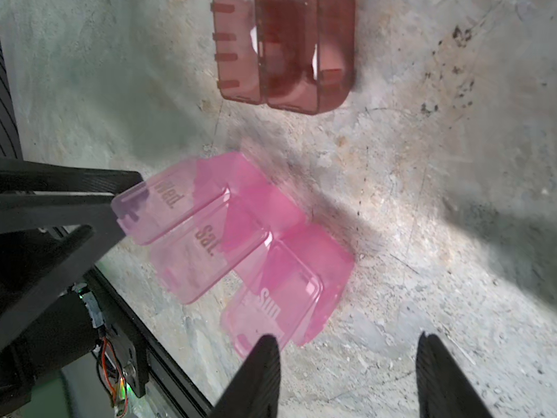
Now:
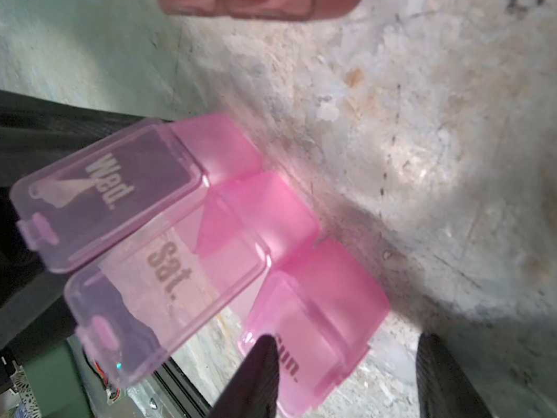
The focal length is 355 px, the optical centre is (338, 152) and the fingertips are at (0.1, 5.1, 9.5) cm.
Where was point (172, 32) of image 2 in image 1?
[216, 102]
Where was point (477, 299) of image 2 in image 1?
[416, 281]
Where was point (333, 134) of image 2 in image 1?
[327, 175]
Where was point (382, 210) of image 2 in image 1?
[358, 225]
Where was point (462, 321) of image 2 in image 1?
[408, 298]
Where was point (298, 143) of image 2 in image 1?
[304, 181]
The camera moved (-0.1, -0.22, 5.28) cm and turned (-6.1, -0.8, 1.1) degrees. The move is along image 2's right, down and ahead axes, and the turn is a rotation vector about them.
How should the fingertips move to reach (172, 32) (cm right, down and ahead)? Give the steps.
Match in image 1: (216, 102)
Lens distortion: small
Corrected for the turn = (216, 102) rotated by (6.1, 0.8, -1.1) degrees = (218, 65)
Parallax in x = 218 - 172 = 46 px
Pixels from centre = 218 - 338 = -120 px
Depth = (focal length · move right - pixels from centre · move ahead) / parallax = (355 · (-0.1) - (-120) · 5.28) / 46 = (-35.5 - (-633.6)) / 46 = 598.1 / 46 = 13.0 cm
Right of the camera ≈ -6.1 cm
Down from the camera ≈ -4.1 cm
From the fingertips = (right, down, depth) - fingertips = (-6.1, -4.1, 13.0) - (0.1, 5.1, 9.5) = (-6.2, -9.2, 3.5) cm
Would closing now pinch that exact spot? no
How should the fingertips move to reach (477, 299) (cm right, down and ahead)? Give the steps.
Match in image 1: (416, 281)
Lens distortion: small
Corrected for the turn = (416, 281) rotated by (6.1, 0.8, -1.1) degrees = (421, 238)
Parallax in y = 238 - 299 = -61 px
Pixels from centre = 238 - 152 = 86 px
Depth = (focal length · move down - pixels from centre · move ahead) / parallax = (355 · (-0.22) - 86 · 5.28) / (-61) = (-78.1 - 454.08) / (-61) = -532.18 / (-61) = 8.7 cm
Right of the camera ≈ 3.4 cm
Down from the camera ≈ 3.4 cm
From the fingertips = (right, down, depth) - fingertips = (3.4, 3.4, 8.7) - (0.1, 5.1, 9.5) = (3.3, -1.7, -0.8) cm
Would closing now pinch that exact spot? no
